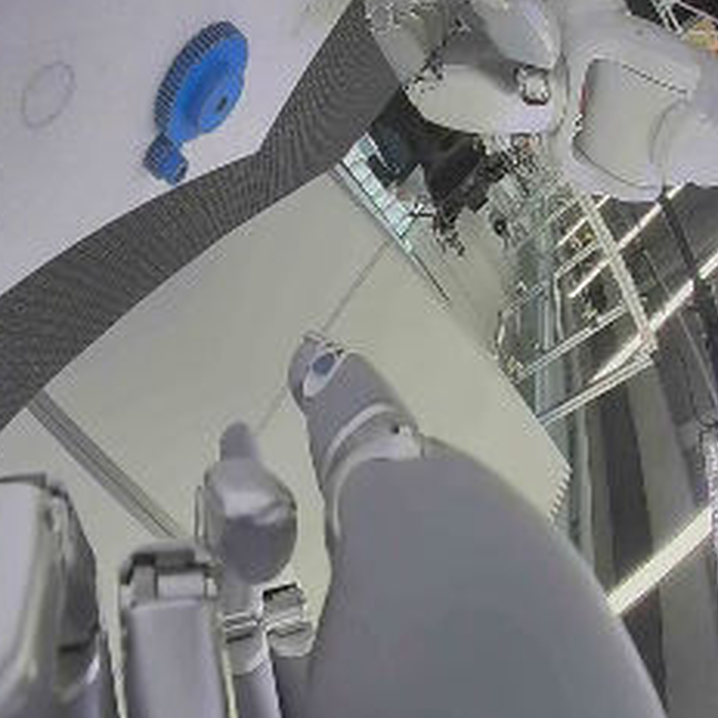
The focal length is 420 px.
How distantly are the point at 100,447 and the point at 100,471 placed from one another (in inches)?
1.51

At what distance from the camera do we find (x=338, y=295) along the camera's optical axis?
97.7 centimetres

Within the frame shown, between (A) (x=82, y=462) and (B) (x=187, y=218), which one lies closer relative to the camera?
(B) (x=187, y=218)

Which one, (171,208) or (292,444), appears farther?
(292,444)

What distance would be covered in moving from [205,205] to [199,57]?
203 millimetres

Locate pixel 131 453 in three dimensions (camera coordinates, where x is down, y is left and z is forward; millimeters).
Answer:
(123, 429, 712)

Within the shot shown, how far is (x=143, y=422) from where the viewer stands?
0.733 meters

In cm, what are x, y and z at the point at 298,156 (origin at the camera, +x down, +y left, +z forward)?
(-21.1, 7.5, 52.6)

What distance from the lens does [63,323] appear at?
0.858ft

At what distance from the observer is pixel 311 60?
12.63 inches

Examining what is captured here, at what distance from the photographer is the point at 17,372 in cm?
23.0

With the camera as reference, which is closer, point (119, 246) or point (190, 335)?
point (119, 246)

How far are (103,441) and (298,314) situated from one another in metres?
0.453

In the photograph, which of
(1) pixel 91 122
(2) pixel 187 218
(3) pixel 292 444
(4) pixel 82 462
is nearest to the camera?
(1) pixel 91 122

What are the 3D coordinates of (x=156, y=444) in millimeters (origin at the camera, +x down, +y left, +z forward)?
(114, 387, 737)

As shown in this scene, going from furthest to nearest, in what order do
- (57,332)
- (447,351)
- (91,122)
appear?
(447,351) > (57,332) > (91,122)

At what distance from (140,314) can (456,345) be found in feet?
2.513

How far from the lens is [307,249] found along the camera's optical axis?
95.6cm

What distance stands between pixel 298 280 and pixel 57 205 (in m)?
0.760

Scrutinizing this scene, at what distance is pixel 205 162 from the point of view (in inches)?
12.13

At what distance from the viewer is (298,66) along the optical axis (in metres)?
0.312

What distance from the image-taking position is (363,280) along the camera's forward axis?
1018mm

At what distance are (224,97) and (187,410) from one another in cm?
64.4
